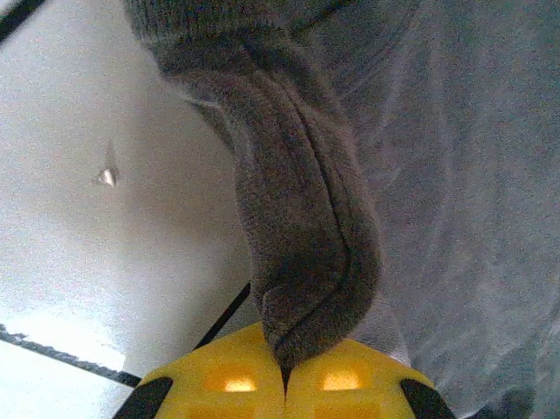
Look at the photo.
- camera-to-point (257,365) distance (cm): 7
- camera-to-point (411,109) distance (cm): 14
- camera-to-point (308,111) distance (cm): 10
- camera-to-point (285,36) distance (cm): 10
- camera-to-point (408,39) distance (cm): 13
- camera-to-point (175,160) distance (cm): 10
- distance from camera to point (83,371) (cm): 11
